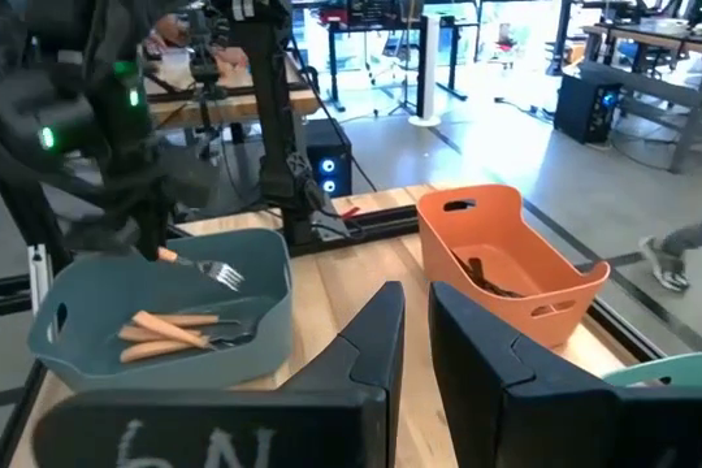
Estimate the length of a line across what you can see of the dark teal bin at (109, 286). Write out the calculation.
True span ≈ 26.7 cm
Opposite edges: (29, 336), (290, 301)
Apparent span = √((290 - 29)² + (336 - 301)²) = 263 px
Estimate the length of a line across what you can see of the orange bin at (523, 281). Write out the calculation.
True span ≈ 28.8 cm
Opposite edges: (418, 203), (590, 302)
Apparent span = √((590 - 418)² + (302 - 203)²) = 198 px
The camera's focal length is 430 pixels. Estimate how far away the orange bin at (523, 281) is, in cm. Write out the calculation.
Distance from the camera = focal length · true span / apparent span = 430 · 28.8 / 198 = 62.5 cm
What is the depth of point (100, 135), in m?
0.364
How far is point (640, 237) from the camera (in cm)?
235.6
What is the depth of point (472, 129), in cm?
388.1
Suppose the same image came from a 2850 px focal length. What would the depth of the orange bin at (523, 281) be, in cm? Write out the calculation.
Distance from the camera = focal length · true span / apparent span = 2850 · 28.8 / 198 = 414.5 cm
